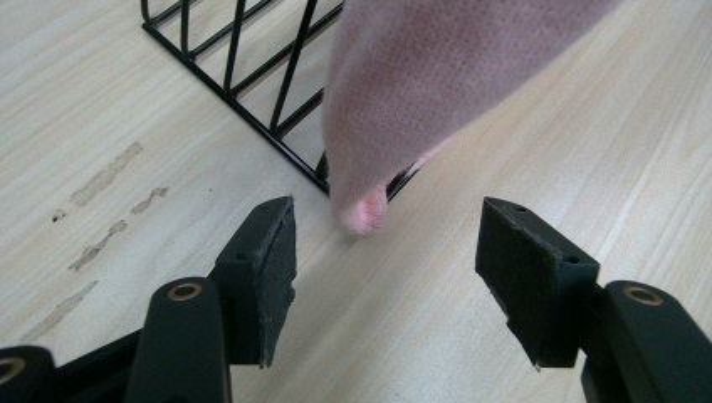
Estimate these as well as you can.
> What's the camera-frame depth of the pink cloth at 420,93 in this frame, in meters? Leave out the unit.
0.080
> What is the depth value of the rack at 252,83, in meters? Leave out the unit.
0.192
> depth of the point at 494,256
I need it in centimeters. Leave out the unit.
9.5
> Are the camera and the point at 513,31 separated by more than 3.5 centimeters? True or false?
true
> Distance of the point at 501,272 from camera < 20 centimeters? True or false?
true
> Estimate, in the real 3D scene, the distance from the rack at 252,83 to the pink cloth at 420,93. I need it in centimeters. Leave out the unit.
13.7
